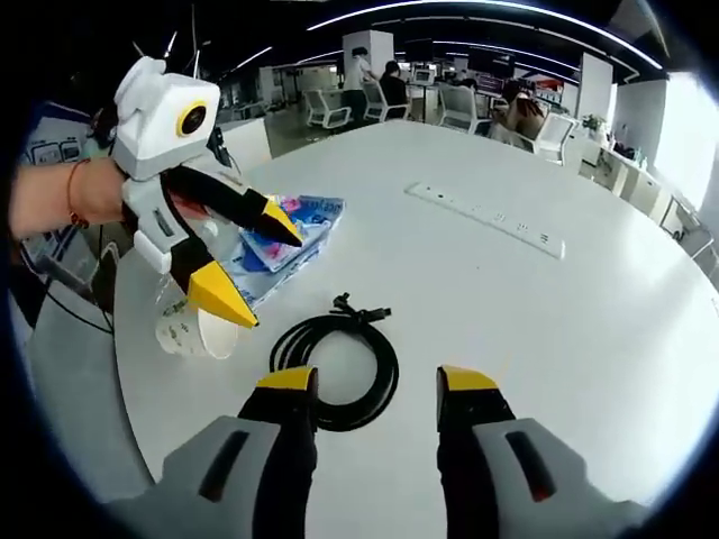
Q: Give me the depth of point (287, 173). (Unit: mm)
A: 528 mm
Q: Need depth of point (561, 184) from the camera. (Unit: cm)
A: 47.8 cm
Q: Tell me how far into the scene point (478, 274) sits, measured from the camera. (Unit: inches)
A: 10.6 in
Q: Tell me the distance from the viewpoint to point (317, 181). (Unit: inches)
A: 18.7 in
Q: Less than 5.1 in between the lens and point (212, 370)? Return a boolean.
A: false
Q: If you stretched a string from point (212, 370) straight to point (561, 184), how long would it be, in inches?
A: 32.3 in
